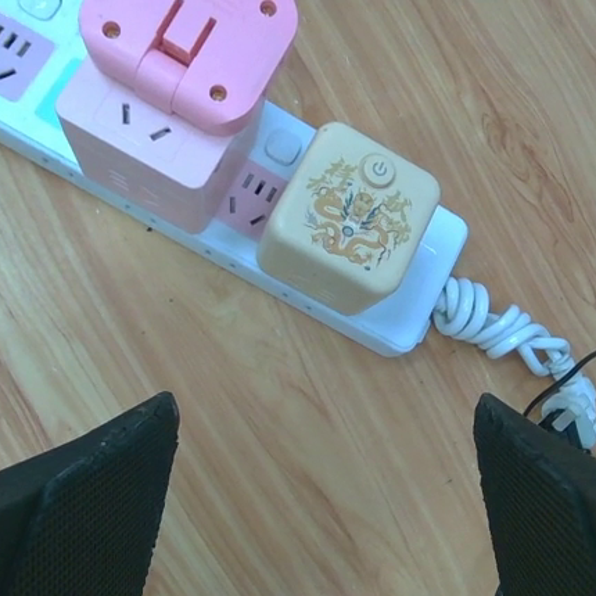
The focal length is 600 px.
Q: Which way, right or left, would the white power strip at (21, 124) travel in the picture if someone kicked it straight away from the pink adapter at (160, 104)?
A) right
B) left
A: B
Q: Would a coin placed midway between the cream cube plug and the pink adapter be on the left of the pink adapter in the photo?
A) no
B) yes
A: A
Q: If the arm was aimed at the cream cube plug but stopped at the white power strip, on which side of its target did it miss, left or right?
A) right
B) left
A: B
